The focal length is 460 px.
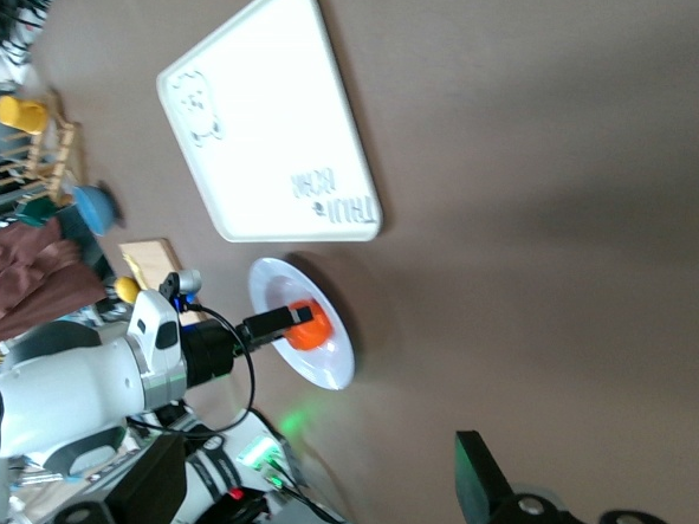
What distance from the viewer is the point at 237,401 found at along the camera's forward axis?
1173 millimetres

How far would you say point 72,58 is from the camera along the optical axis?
0.923m

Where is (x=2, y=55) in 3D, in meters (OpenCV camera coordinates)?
(-0.904, -0.540, 1.201)

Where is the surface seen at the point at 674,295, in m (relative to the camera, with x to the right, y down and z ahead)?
(0.227, 0.023, 0.315)

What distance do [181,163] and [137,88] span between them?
14.5 centimetres

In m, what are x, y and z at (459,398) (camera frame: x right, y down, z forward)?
(0.129, 0.159, 0.531)

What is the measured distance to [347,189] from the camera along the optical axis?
19.89 inches

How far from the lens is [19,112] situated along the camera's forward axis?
1046 millimetres

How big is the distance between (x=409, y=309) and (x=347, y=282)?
10.2 cm

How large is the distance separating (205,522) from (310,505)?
0.229 m

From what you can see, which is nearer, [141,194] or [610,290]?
[610,290]

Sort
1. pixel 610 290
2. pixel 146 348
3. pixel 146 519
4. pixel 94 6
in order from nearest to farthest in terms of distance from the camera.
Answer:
pixel 146 519 < pixel 610 290 < pixel 146 348 < pixel 94 6

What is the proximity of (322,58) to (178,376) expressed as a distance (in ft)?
1.158

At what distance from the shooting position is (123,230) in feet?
3.927

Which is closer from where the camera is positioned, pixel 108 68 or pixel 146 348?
pixel 146 348

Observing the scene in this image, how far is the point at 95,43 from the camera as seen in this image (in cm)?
81.0

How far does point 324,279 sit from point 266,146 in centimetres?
19.0

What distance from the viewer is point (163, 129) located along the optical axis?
76.8 cm

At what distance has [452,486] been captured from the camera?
2.038ft

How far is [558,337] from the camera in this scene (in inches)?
15.66

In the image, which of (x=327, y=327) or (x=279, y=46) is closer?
(x=279, y=46)

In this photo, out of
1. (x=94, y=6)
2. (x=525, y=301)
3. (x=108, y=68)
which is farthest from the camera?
(x=108, y=68)

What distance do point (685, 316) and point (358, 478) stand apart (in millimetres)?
672
